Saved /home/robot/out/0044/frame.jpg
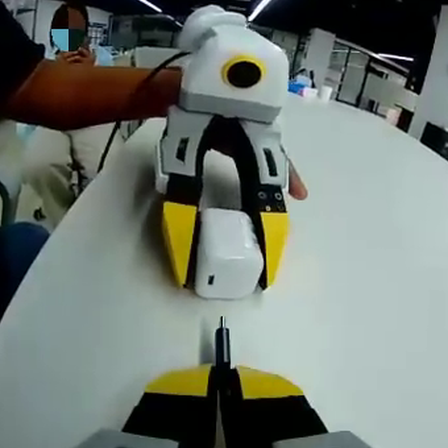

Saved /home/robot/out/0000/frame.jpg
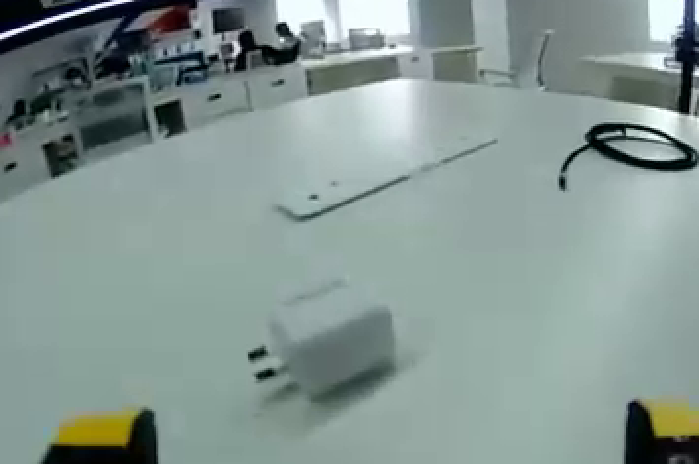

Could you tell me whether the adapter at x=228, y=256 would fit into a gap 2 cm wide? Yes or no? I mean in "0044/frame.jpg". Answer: No.
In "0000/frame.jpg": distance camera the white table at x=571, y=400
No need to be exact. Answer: Depth: 15 cm.
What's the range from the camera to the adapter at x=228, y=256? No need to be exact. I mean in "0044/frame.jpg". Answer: 15 cm from the camera.
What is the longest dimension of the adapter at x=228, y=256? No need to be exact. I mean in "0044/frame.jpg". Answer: Around 6 cm long.
